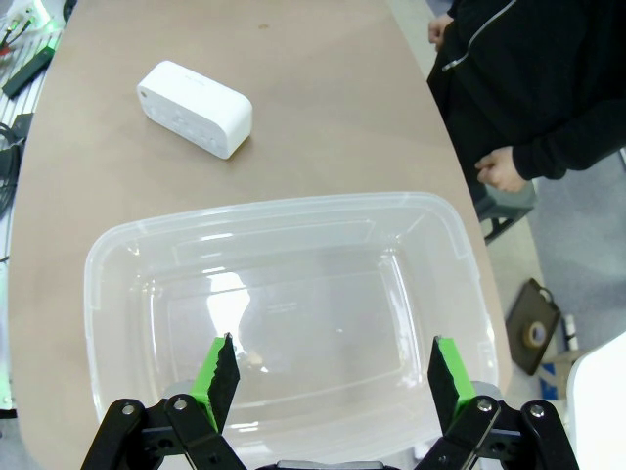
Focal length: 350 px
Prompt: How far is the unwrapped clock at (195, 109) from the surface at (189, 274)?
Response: Around 6.7in.

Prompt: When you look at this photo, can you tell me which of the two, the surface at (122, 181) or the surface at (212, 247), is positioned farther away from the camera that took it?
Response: It's the surface at (122, 181).

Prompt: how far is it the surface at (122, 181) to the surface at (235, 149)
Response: Close to 5.5in.

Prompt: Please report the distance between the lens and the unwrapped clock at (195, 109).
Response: Around 13.2in.

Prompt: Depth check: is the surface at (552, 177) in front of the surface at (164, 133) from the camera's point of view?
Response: No

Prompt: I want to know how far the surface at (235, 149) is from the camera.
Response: About 16.1in from the camera.

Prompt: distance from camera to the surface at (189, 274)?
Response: I'd estimate 13.8in.

